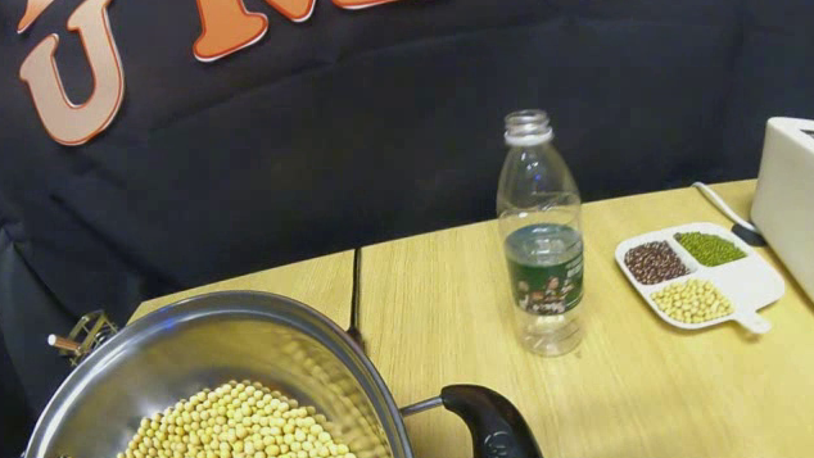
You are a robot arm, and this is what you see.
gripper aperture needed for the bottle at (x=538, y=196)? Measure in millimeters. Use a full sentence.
For the bottle at (x=538, y=196), the width is 55 mm.

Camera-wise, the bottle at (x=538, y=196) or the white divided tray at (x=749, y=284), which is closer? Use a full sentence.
The nearer to the camera, of the bottle at (x=538, y=196) and the white divided tray at (x=749, y=284), is the bottle.

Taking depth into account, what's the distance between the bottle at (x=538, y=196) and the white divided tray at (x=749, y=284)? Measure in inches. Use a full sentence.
The distance from the bottle at (x=538, y=196) to the white divided tray at (x=749, y=284) is 10.3 in.

